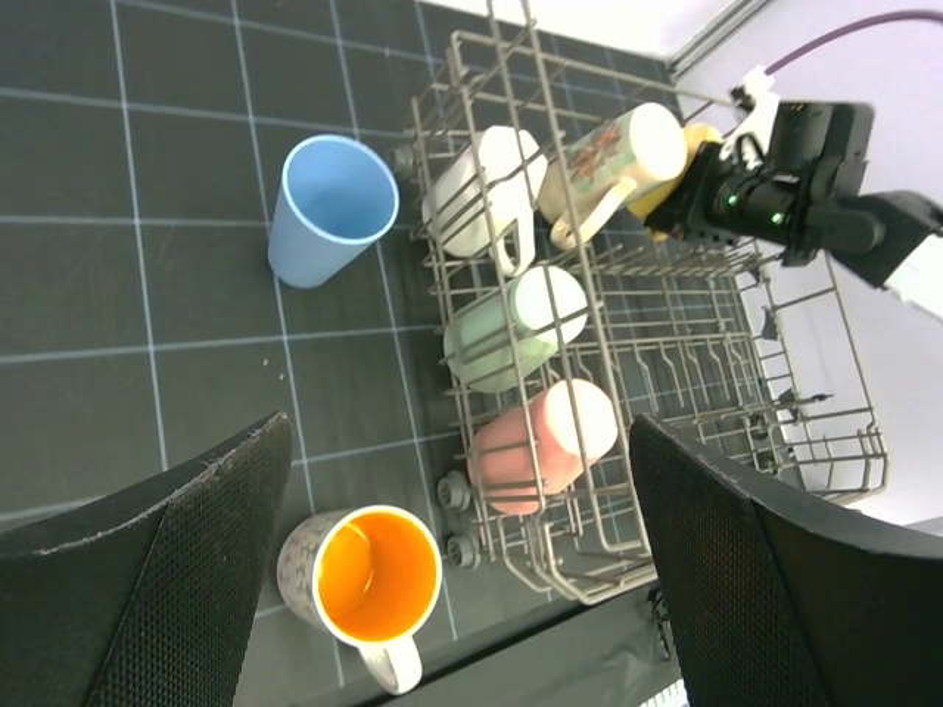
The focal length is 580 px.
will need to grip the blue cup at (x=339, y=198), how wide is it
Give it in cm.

Something like 8.2 centimetres.

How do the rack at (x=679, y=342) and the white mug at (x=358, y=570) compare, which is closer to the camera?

Pretty sure it's the white mug.

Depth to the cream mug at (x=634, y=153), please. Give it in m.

It's roughly 0.523 metres from the lens.

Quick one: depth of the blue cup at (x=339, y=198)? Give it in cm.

48.5 centimetres or so.

